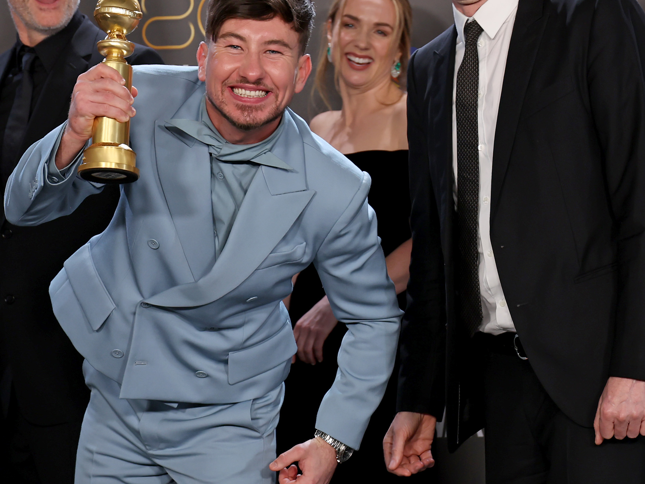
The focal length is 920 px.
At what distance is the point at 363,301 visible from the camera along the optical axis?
2.41 meters

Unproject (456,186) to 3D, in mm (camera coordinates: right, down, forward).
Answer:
(350, -148, 2454)

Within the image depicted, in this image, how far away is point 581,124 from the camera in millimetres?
2238

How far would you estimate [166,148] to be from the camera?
7.55 feet

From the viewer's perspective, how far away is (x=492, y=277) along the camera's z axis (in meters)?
2.36

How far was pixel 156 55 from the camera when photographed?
3.26m

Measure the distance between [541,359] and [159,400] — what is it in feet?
3.01

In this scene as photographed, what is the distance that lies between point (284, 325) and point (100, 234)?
60 cm

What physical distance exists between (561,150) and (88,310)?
48.1 inches

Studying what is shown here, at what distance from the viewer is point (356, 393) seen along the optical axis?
237cm

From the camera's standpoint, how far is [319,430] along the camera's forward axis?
237cm

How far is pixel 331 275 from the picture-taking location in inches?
95.3

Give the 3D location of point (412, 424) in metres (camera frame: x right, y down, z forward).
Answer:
(0.24, 0.50, 2.55)

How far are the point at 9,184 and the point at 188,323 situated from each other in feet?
1.84

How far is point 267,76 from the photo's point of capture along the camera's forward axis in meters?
2.24

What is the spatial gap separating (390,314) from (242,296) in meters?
0.41

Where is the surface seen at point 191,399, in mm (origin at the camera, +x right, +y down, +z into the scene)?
(-317, 379, 2213)

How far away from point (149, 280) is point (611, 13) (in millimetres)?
1288
